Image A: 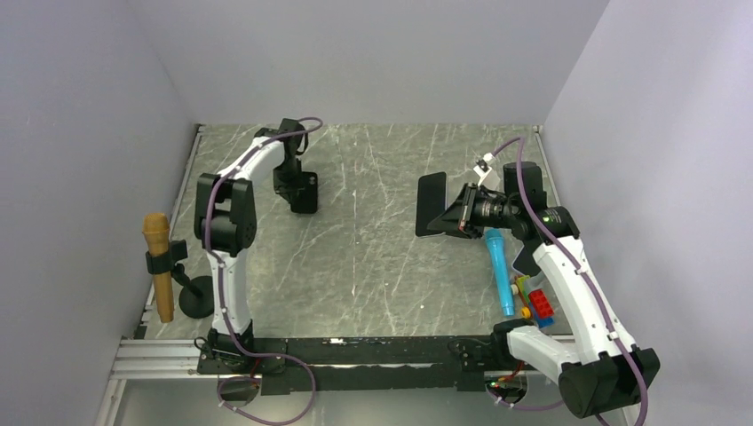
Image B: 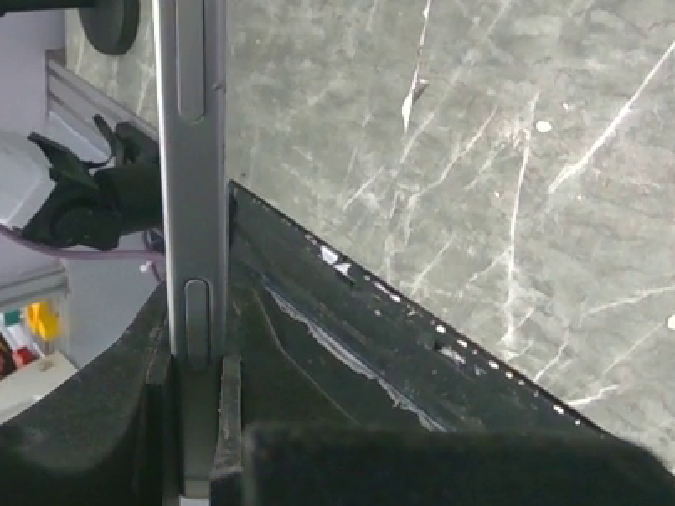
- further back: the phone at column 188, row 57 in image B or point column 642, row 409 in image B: Point column 642, row 409 in image B
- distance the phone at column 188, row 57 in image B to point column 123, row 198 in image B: 540 mm
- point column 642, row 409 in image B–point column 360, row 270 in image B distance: 187 mm
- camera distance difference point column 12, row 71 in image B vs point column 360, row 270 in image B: 302 mm
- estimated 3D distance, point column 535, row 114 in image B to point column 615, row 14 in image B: 60 mm
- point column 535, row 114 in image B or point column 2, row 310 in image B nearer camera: Point column 535, row 114 in image B
